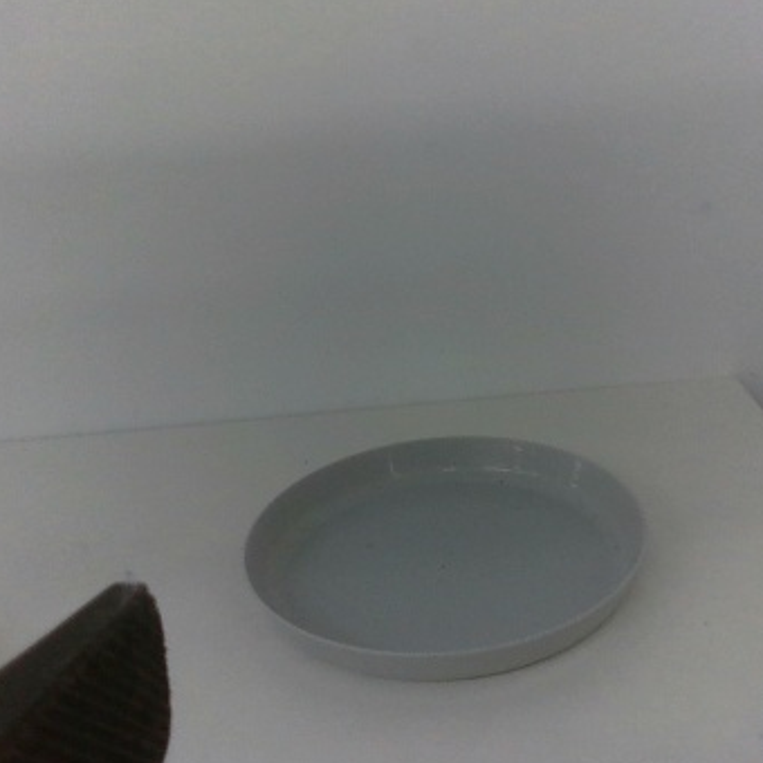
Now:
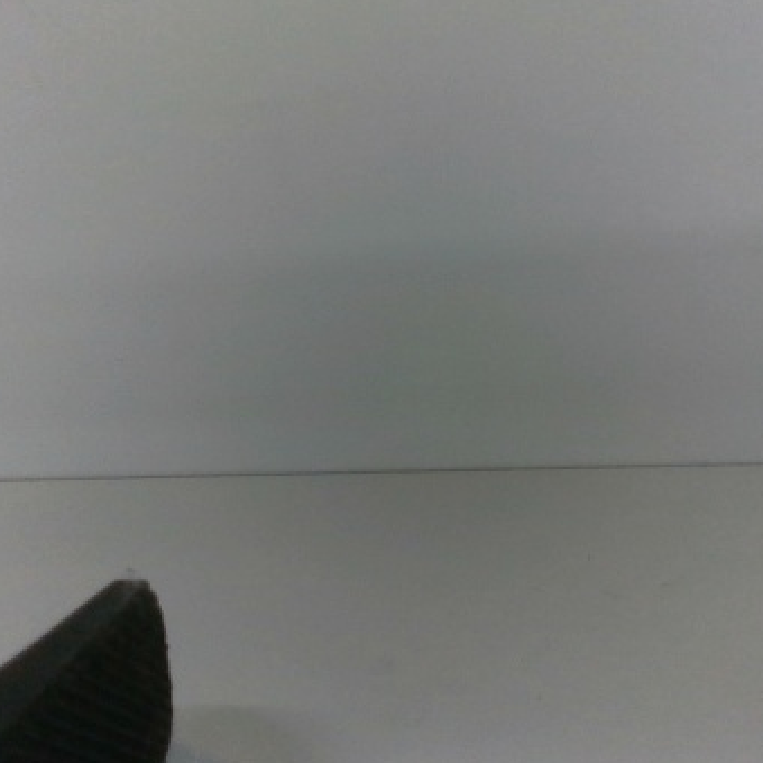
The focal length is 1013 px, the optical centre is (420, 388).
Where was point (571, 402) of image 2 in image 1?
[279, 316]
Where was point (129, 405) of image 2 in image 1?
out of view
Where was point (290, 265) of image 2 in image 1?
[1, 148]
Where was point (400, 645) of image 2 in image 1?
[85, 518]
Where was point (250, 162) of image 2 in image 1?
out of view
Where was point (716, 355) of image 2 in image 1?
[408, 255]
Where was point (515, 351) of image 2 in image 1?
[223, 252]
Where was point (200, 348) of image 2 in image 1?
out of view
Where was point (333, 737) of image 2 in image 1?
out of view
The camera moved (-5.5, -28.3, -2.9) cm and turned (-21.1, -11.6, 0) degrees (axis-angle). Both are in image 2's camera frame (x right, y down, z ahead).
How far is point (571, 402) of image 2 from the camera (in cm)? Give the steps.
In image 1: (279, 316)
Lens distortion: small
Corrected for the turn = (279, 316) rotated by (21.1, 11.6, 0) degrees = (484, -87)
Parallax in y = -87 - 402 = -489 px
Pixels from centre = -87 - 388 = -475 px
Depth = (focal length × move down - pixels from centre × move ahead) / parallax = (1013 × (-28.3) - (-475) × (-2.9)) / (-489) = (-28667.9 - 1377.5) / (-489) = -30045.4 / (-489) = 61.4 cm
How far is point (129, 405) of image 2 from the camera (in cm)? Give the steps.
In image 1: out of view, so can't triangulate
Depth ≈ 67.3 cm
